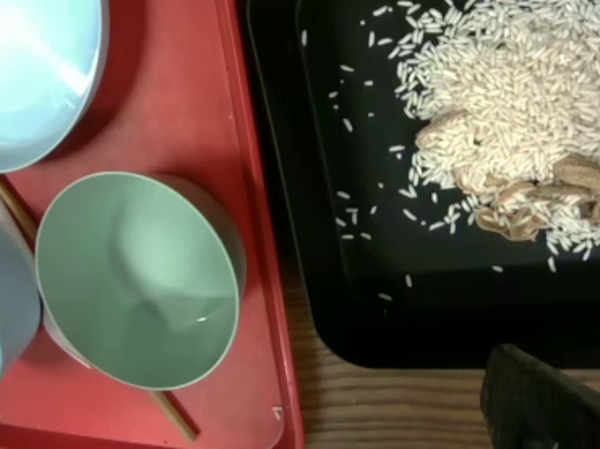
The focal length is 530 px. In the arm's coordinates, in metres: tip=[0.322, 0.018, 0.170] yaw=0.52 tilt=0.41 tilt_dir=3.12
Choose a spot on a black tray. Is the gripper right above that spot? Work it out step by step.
Black tray: at (367, 274)
Going straight down, the gripper lands at: (358, 172)
Gap right in the picture ≈ 0.007 m
Gap up in the picture ≈ -0.054 m
Picture right, in the arm's axes = (cos(yaw), sin(yaw)) = (cos(0.52), sin(0.52)) = (0.868, 0.497)
Picture up, in the arm's axes = (-sin(yaw), cos(yaw)) = (-0.497, 0.868)
Move = gap right × picture right + gap up × picture up = 0.007 × (0.868, 0.497) + (-0.054) × (-0.497, 0.868) = (0.033, -0.043) m
New position = tip + move = (0.322, 0.018) + (0.033, -0.043) = (0.355, -0.025) m
Length of the move = √(0.033² + (-0.043)²) = 0.054 m
Lined up (within 0.02 m)? 0.054 ≥ 0.02, so no
